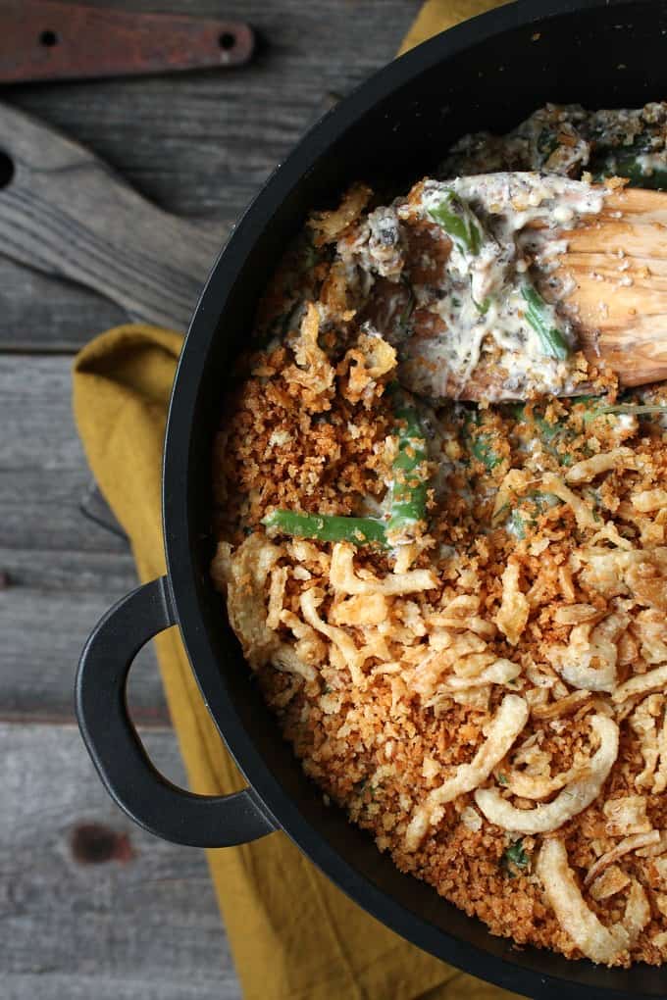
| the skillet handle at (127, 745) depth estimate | 16.6 inches |
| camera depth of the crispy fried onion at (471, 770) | 16.6 inches |
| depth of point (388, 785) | 17.1 inches |
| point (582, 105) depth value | 18.3 inches |
